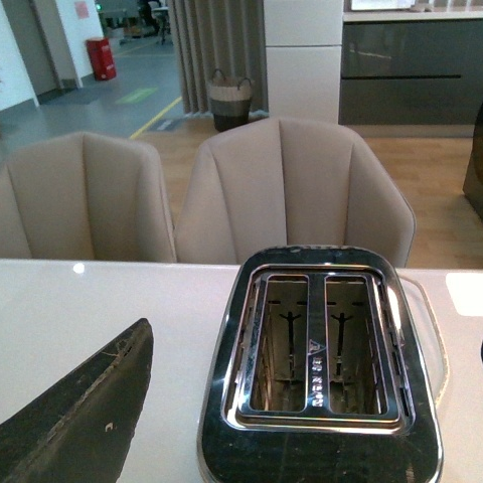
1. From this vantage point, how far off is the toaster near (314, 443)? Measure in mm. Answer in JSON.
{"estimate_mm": 232}
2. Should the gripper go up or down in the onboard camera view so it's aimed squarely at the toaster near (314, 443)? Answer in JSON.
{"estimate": "down"}
